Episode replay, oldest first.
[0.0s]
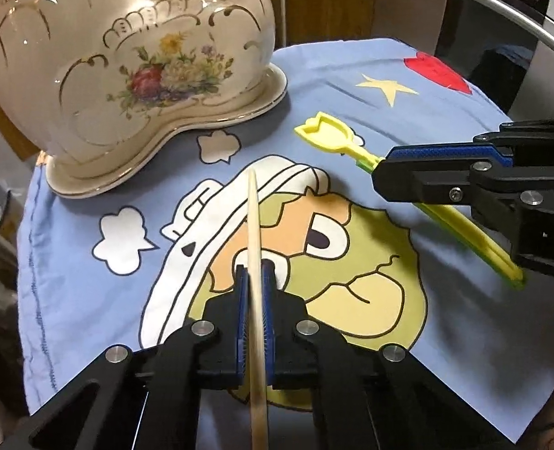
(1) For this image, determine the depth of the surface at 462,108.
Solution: 7.9 inches.
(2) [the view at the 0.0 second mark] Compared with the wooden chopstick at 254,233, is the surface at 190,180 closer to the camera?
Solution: No.
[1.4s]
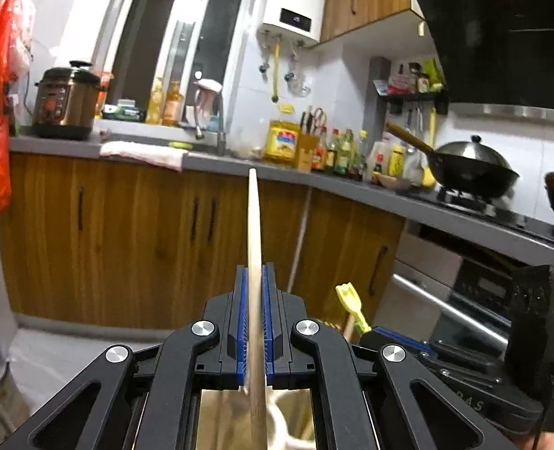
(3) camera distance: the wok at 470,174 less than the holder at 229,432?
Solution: No.
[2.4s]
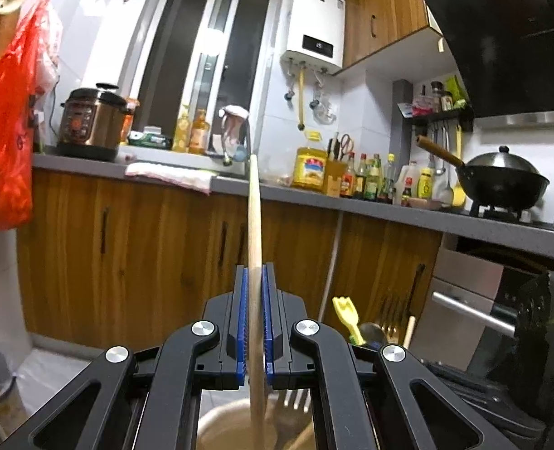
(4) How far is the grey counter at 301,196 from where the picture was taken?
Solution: 38.0 inches.
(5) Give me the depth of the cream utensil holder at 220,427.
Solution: 4.8 inches.
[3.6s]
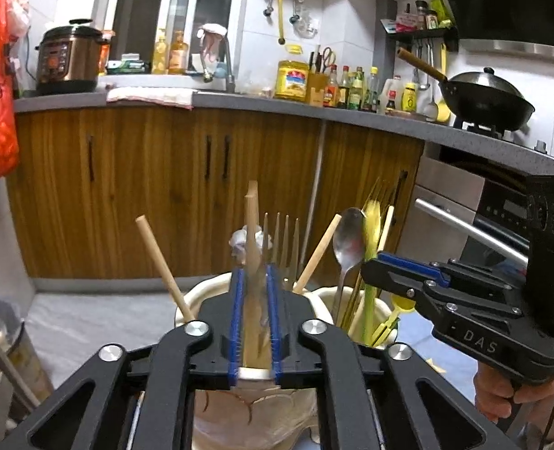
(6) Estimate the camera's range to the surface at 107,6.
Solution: 37.5 inches.
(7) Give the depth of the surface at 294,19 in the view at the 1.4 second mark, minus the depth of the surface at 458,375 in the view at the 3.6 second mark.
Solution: 37.5 inches.
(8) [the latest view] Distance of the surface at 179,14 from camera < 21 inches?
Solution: No.
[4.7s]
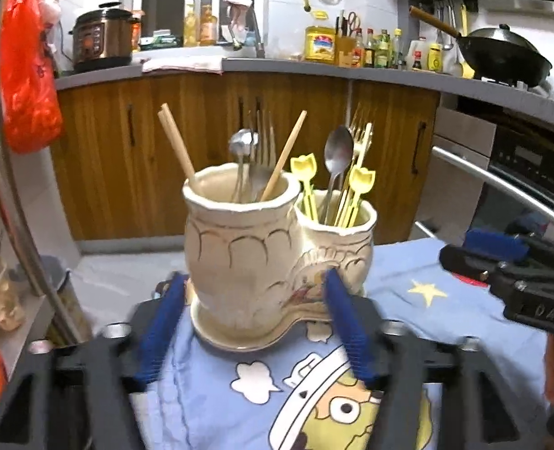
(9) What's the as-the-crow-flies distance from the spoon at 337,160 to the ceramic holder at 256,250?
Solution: 5.7 inches.
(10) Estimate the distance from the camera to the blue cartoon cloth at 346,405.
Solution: 7.7 inches.
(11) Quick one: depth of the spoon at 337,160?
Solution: 10.7 inches.
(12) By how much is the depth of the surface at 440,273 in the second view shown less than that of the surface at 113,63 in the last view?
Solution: 9.4 inches.
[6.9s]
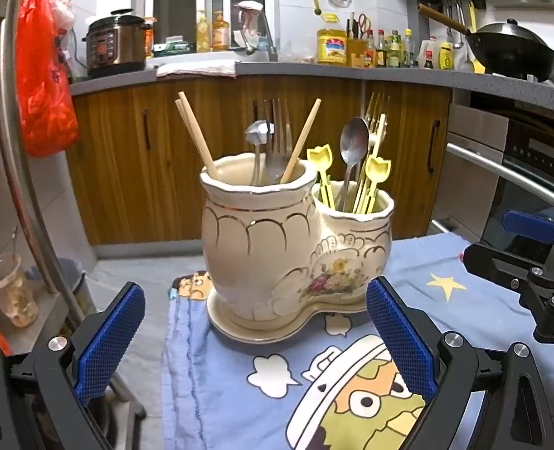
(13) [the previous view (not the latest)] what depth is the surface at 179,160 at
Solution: 7.2 inches.
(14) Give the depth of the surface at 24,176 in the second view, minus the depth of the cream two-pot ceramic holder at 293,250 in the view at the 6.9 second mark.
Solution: 17.3 inches.
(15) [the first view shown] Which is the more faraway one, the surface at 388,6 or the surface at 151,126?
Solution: The surface at 388,6.
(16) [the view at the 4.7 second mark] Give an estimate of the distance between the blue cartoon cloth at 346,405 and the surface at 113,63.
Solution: 46.9 inches.
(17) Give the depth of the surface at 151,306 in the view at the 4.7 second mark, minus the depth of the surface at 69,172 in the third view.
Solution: -24.1 inches.
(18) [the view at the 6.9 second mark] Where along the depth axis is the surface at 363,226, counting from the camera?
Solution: 8.4 inches.
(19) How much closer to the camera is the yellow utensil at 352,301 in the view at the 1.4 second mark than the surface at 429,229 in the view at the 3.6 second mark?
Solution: 16.0 inches.
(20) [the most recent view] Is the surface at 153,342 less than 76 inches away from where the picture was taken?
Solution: Yes.
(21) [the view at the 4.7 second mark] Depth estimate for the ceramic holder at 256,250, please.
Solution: 7.1 inches.
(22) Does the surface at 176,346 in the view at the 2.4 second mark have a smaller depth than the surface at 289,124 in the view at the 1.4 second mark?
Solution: Yes.
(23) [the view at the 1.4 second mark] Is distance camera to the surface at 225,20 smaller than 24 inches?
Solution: No.
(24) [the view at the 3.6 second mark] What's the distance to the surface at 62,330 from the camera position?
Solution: 29.0 inches.
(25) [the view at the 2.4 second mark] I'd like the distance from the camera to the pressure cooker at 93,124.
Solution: 30.6 inches.
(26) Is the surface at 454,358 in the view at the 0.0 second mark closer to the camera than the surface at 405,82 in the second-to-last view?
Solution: Yes.
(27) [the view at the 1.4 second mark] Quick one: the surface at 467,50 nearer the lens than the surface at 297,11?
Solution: Yes.
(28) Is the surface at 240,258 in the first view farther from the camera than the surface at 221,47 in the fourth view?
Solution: No.
